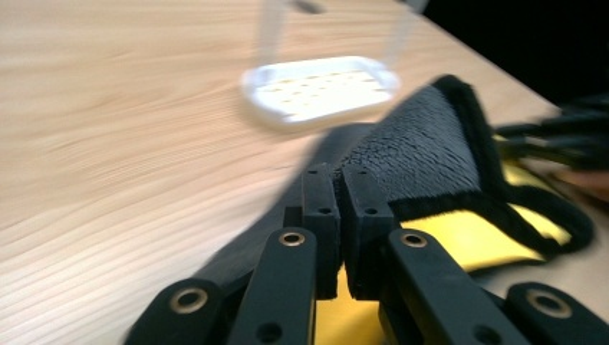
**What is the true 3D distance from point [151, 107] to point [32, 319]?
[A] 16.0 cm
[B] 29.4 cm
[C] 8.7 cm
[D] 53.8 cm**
[A]

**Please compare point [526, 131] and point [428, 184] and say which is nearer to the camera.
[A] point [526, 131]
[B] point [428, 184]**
[B]

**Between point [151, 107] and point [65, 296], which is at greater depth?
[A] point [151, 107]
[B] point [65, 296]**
[A]

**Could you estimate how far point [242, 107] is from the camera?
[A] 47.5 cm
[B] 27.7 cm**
[B]

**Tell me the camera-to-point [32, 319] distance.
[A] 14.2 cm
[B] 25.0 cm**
[A]

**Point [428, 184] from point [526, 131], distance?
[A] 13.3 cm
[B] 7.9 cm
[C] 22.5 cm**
[C]

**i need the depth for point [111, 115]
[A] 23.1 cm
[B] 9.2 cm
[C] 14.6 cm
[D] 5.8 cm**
[A]

